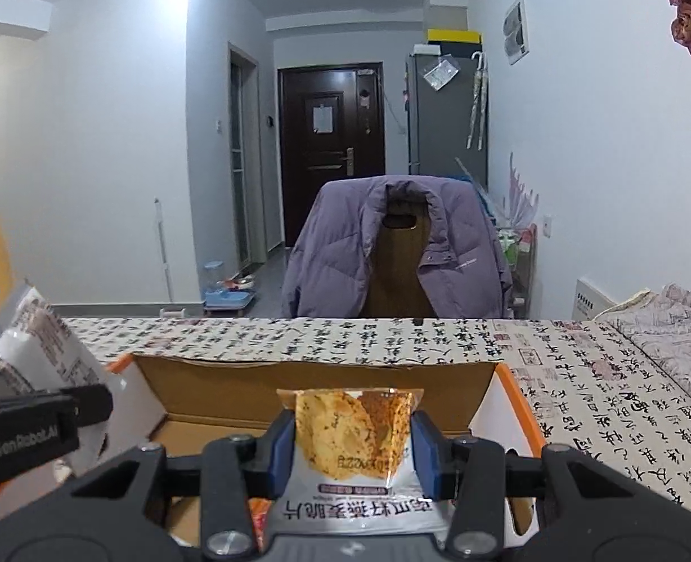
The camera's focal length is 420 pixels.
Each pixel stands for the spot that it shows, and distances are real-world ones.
Q: Let me check the distance from the spot at pixel (257, 112) to the spot at pixel (478, 67).
A: My estimate is 2.21 m.
Q: camera to the spot at pixel (599, 353) distance pls
A: The spot at pixel (599, 353) sits about 0.47 m away.
Q: How far is the chip packet at (352, 433) from me, looking through this camera? Not visible? Then just say not visible.
A: Estimated at 0.12 m.
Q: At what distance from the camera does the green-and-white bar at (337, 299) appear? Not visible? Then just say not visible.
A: not visible
